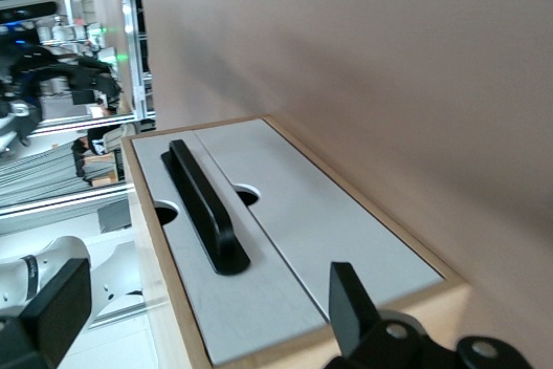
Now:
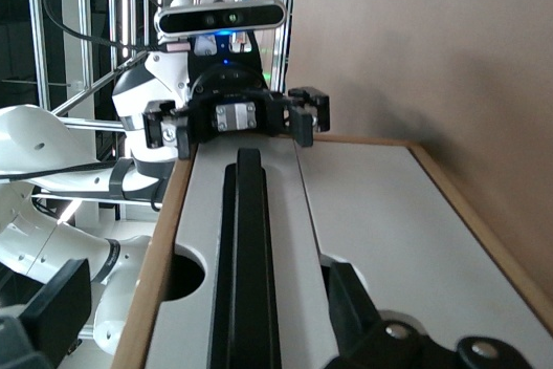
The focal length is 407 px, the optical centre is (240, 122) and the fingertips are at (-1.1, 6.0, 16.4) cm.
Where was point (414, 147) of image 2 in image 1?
[266, 118]
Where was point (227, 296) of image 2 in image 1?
[204, 210]
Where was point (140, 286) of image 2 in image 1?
[149, 224]
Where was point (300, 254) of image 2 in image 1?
[222, 188]
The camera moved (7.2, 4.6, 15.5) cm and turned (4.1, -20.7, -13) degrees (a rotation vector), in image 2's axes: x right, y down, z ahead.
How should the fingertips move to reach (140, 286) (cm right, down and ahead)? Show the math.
In image 1: (149, 224)
Lens distortion: small
Corrected for the turn = (149, 224) rotated by (-4.1, 20.7, 13) degrees = (272, 246)
Shift in x = 272 - 140 = 132 px
Pixels from centre = 272 - 240 = 32 px
Depth = (focal length · move right - pixels from centre · move ahead) / shift = (407 · 7.2 - 32 · 15.5) / 132 = (2930.4 - 496) / 132 = 2434.4 / 132 = 18.4 cm
Right of the camera = (x - centre x) · depth / focal length = (140 - 240) · 18.4 / 407 = -4.5 cm
Down from the camera = (y - centre y) · depth / focal length = (286 - 122) · 18.4 / 407 = 7.4 cm
Offset = (right, down, depth) - fingertips = (-4.5, 7.4, 18.4) - (-1.1, 6.0, 16.4) = (-3.4, 1.4, 2.0) cm
Between the fingers? no
